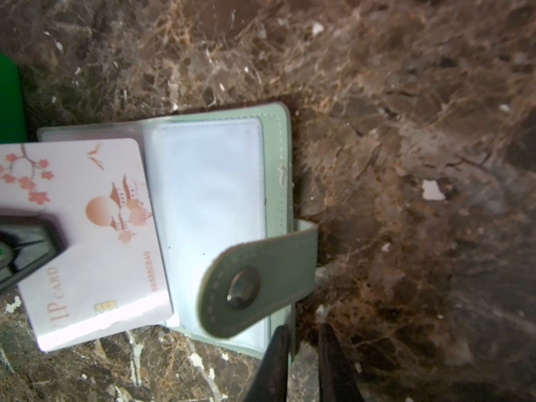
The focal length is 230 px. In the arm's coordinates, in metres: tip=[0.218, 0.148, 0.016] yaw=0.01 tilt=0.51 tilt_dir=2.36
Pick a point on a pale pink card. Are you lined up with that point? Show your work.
Pale pink card: at (97, 293)
Going straight down, the gripper lands at: (304, 328)
Gap right in the picture: about -0.093 m
Gap up in the picture: about 0.013 m
Picture right, in the arm's axes = (cos(yaw), sin(yaw)) = (cos(0.01), sin(0.01)) = (1.000, 0.010)
Picture up, in the arm's axes = (-sin(yaw), cos(yaw)) = (-0.010, 1.000)
Move = gap right * picture right + gap up * picture up = -0.093 * (1.000, 0.010) + 0.013 * (-0.010, 1.000) = (-0.093, 0.012) m
New position = tip + move = (0.218, 0.148) + (-0.093, 0.012) = (0.125, 0.160) m
Length of the move = sqrt((-0.093)^2 + 0.012^2) = 0.094 m
Lined up (within 0.02 m)? 0.094 >= 0.02, so no
